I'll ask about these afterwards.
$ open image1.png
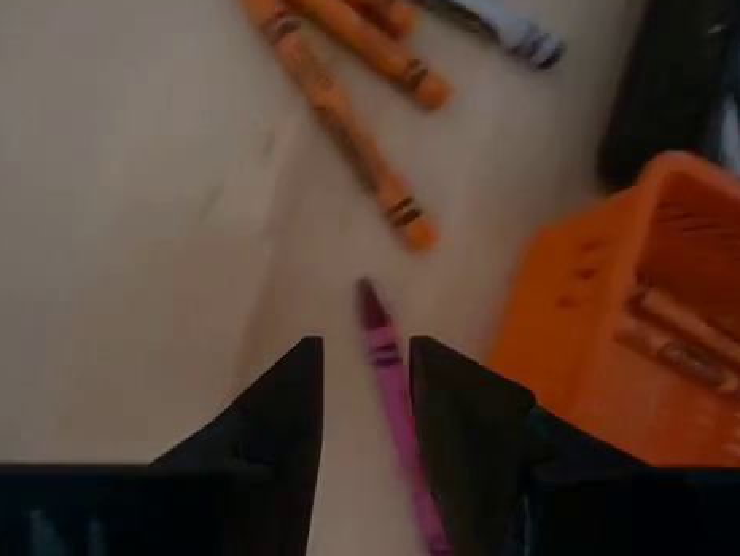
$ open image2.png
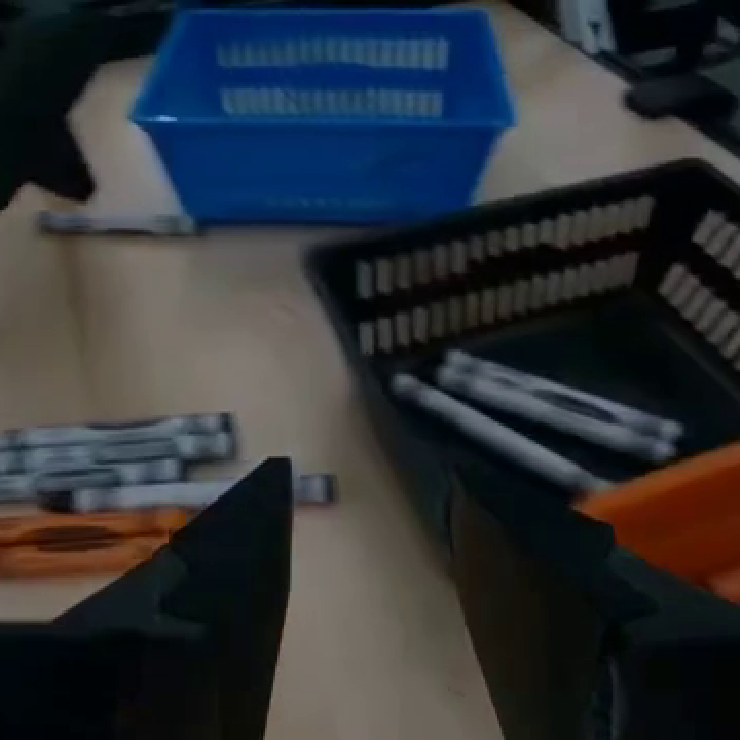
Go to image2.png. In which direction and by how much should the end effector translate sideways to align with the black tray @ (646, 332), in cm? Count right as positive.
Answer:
11.4
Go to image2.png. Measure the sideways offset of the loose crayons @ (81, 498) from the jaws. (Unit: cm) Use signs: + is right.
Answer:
-8.5
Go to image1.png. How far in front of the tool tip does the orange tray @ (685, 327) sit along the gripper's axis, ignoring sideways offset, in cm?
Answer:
5.9
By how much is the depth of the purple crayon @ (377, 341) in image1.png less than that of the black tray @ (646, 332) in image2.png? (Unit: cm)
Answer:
10.4
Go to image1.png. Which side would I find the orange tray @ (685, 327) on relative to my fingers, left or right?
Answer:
right
